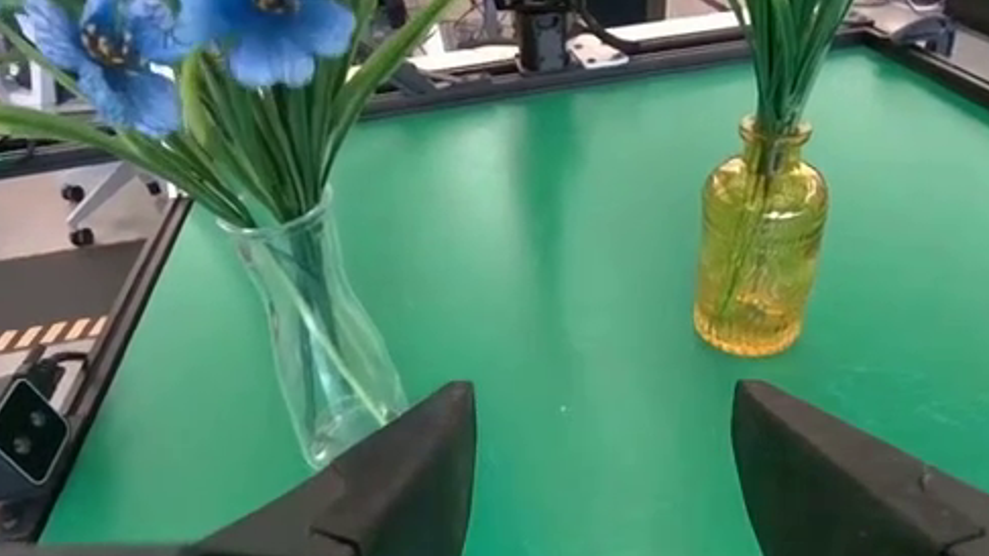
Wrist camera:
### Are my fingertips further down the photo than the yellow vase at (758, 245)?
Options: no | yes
yes

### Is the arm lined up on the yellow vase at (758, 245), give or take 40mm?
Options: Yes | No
No

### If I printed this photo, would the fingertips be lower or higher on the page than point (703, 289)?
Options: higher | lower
lower

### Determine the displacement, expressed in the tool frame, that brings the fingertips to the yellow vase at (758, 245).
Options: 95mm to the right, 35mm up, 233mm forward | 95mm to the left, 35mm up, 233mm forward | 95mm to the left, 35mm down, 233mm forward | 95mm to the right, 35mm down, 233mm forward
95mm to the right, 35mm down, 233mm forward

